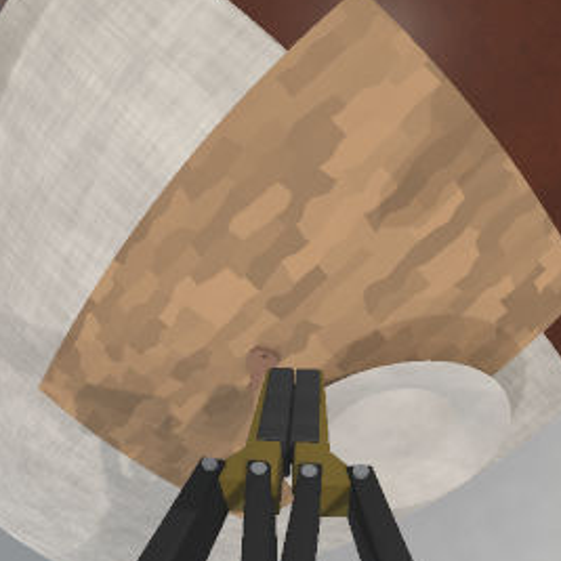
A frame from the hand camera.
In the gripper's frame, what's the up/down move from the current aim to the plate at (417, 425)? 4.1 in down
How far forward of the tool tip is the spot at (129, 503), along the tool axis? 2.7 in
Compute the distance from the fingertips to the key at (259, 364). 3.3 in
What's the approach-axis offset to the plate at (417, 425) from the fingertips? 2.8 in
Shift the hand to face the spot at (221, 452): how much over and up or down? 2.8 in to the left / 5.4 in down
How far away along the pointing direction is the spot at (221, 452) from the gripper fingertips? 2.8 in
From the wrist cam's point of view, where is the spot at (80, 280) relative to the gripper's aim, horizontally and vertically? 5.8 in to the left / 0.7 in up
In the gripper frame, what is the left/right and up/down move toward the spot at (129, 503)? 8.1 in to the left / 10.3 in down
